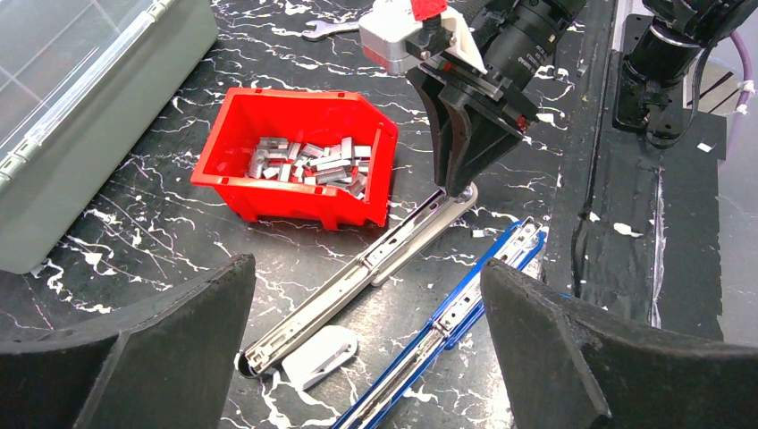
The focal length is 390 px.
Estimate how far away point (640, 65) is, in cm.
45.2
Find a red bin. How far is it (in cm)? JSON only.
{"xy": [314, 118], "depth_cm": 42.1}
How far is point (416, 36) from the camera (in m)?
0.22
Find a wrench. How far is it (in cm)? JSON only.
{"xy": [324, 29], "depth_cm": 55.4}
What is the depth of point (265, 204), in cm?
38.5
